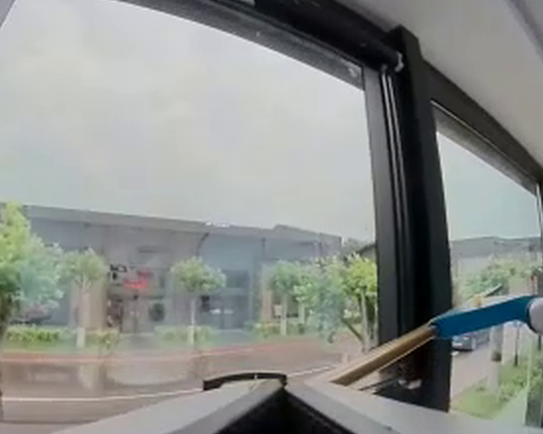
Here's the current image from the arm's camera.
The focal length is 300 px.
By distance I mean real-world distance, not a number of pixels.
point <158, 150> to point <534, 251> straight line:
192.9 cm.
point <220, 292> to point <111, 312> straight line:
17.7 cm.
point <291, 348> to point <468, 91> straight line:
103.4 cm.
